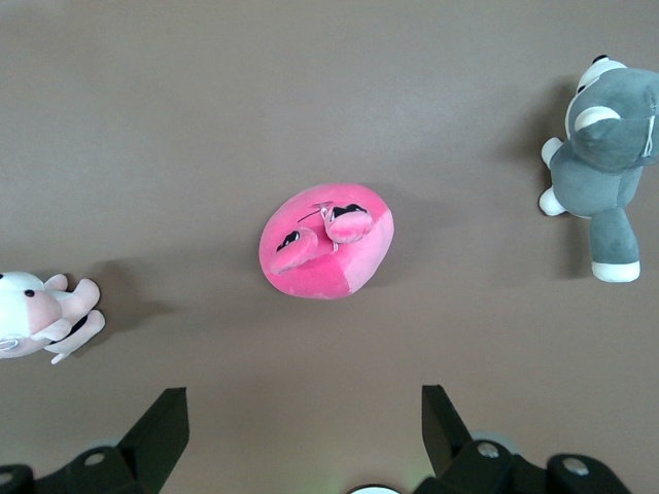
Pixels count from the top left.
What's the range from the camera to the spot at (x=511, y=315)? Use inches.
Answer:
~24.6 inches
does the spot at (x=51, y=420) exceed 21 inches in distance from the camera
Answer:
Yes
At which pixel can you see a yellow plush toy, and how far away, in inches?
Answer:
Yellow plush toy not found
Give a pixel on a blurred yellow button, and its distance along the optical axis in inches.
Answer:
Not in frame
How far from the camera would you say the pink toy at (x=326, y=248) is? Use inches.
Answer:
~18.1 inches
